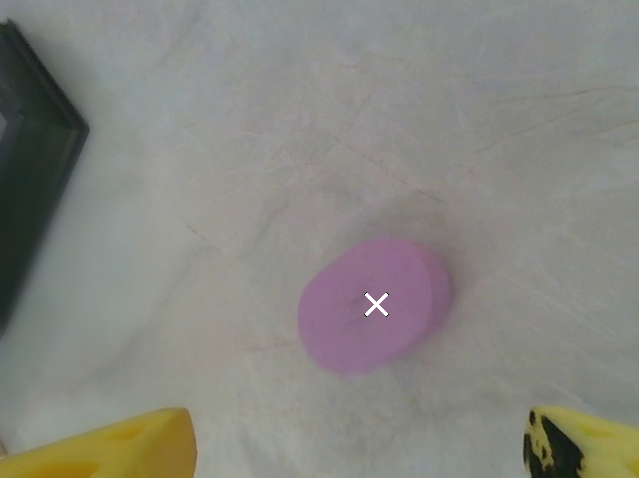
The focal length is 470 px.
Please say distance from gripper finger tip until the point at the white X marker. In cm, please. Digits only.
7.3
